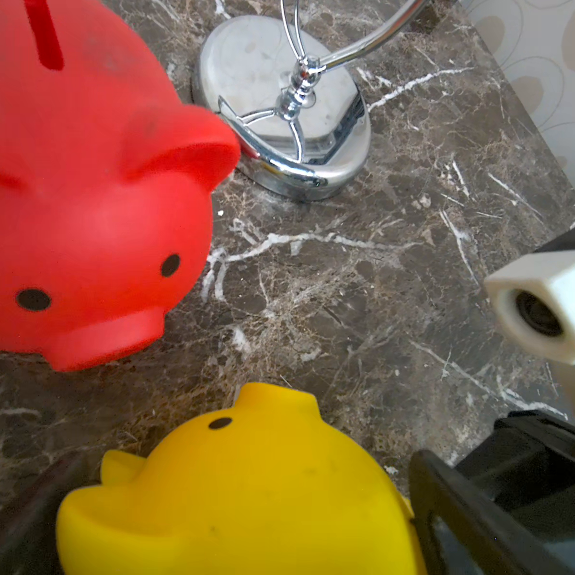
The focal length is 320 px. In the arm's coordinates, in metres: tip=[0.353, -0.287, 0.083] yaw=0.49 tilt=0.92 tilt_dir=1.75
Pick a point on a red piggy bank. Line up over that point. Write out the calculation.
Red piggy bank: at (28, 156)
Where the gripper would land: (246, 469)
Error right in the image ≈ -0.063 m
Error up in the image ≈ 0.062 m
Image right, in the arm's axes = (cos(yaw), sin(yaw)) = (cos(0.49), sin(0.49)) = (0.882, 0.471)
Image up, in the arm's axes = (-sin(yaw), cos(yaw)) = (-0.471, 0.882)
Move = error right × image right + error up × image up = -0.063 × (0.882, 0.471) + 0.062 × (-0.471, 0.882) = (-0.085, 0.025) m
New position = tip + move = (0.353, -0.287) + (-0.085, 0.025) = (0.268, -0.262) m
Length of the move = √((-0.085)² + 0.025²) = 0.089 m
Lined up before the move (within 0.02 m)? 0.089 ≥ 0.02, so no
